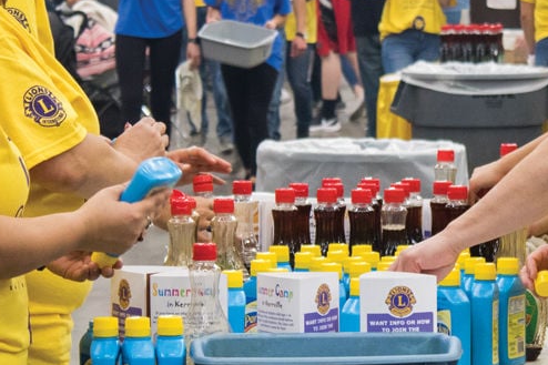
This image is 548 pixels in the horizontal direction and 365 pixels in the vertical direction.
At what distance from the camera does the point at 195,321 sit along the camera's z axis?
2.30 meters

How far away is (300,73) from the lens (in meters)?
9.52

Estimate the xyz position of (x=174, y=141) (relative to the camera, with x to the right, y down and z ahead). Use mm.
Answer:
(-696, -288, 10096)

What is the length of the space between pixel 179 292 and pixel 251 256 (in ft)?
2.29

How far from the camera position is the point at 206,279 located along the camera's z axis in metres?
2.31

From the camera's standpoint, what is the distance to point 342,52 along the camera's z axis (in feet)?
38.7

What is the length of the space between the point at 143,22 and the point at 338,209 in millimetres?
5091

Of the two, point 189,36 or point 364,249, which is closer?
point 364,249

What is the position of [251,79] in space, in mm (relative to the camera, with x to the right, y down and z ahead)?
(-128, -579, 8074)

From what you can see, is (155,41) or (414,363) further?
(155,41)

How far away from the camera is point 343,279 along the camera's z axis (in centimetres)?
257

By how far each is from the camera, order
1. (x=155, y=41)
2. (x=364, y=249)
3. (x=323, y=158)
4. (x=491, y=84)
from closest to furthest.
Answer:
1. (x=364, y=249)
2. (x=323, y=158)
3. (x=491, y=84)
4. (x=155, y=41)

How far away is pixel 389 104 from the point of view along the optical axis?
6.95 meters

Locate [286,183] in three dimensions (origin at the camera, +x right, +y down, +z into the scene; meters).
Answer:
(0.04, 0.00, 4.91)

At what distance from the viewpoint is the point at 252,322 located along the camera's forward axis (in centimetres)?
235

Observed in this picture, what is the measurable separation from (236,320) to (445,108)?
4.11 metres

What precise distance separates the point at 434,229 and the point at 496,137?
3.44m

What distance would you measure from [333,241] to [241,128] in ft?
17.1

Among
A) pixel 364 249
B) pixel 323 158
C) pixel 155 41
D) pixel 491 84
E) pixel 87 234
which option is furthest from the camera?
pixel 155 41

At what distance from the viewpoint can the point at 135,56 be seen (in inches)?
320

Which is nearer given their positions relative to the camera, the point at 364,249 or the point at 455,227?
the point at 455,227

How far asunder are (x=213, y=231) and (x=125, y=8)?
529 centimetres

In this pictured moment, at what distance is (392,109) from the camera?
6.55 metres
